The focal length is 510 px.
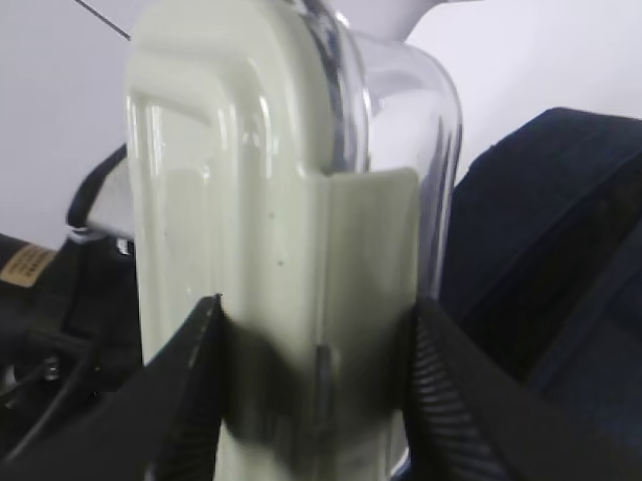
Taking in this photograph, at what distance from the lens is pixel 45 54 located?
2.041 ft

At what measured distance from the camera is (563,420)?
73mm

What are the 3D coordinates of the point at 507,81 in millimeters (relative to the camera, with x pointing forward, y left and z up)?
(604, -221, 189)

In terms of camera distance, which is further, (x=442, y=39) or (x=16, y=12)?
(x=442, y=39)

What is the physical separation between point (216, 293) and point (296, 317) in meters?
0.030

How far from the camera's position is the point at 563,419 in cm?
7.3

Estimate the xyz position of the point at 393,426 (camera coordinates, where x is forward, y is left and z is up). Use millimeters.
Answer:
(107, -15, -38)

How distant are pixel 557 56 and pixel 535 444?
59.5 centimetres

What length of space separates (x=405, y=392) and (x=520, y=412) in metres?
0.036

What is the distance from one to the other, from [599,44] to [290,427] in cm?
57.3

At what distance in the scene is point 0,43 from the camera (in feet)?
1.974

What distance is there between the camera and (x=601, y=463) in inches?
2.41

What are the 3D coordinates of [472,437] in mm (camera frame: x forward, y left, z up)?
(70, -20, -26)

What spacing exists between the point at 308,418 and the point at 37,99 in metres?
0.683

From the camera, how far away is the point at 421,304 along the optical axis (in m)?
0.111

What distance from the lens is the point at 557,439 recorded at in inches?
2.65

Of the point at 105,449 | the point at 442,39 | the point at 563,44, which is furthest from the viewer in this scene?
the point at 442,39

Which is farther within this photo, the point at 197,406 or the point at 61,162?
the point at 61,162

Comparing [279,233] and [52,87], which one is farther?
[52,87]

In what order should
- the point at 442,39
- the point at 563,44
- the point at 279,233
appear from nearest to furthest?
1. the point at 279,233
2. the point at 563,44
3. the point at 442,39

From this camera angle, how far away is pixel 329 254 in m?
0.084

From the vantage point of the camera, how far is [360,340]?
3.65 inches

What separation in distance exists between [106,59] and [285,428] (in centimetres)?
66.1
